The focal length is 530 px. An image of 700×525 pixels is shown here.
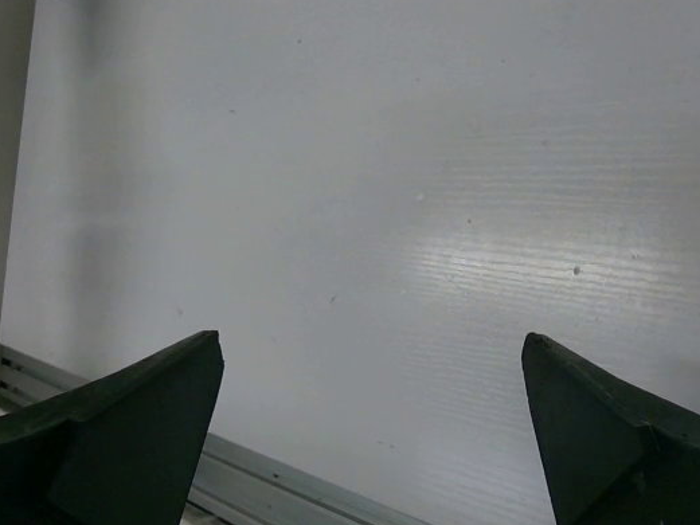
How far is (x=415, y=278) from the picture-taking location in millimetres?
283

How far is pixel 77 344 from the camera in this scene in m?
0.540

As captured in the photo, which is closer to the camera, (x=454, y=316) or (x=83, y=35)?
(x=454, y=316)

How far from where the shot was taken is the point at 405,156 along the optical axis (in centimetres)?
29.5

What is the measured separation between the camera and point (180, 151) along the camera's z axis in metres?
0.447

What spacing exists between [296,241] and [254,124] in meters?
0.099

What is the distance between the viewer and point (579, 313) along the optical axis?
22.4 cm

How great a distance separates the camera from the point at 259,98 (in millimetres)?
385

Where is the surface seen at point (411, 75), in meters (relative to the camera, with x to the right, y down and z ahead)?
(0.035, -0.105, 0.298)

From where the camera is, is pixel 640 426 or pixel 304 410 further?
pixel 304 410

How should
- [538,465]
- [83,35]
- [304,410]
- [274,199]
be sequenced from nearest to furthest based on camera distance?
[538,465] → [304,410] → [274,199] → [83,35]

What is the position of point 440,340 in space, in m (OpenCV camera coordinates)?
(0.047, 0.040, 0.270)

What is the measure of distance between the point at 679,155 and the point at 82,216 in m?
0.534

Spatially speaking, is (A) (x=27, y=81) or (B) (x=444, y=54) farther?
(A) (x=27, y=81)

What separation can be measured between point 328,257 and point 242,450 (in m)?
0.152

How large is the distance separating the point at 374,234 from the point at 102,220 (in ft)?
1.099

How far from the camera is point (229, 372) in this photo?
1.245ft

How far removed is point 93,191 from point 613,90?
48.8cm

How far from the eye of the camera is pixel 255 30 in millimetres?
396

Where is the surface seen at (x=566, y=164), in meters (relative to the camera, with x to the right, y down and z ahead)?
(0.099, -0.045, 0.235)

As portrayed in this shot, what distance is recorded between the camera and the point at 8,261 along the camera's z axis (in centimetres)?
68.5

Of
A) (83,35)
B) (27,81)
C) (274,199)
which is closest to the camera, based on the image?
(274,199)

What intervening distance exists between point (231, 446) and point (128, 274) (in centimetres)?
19.8
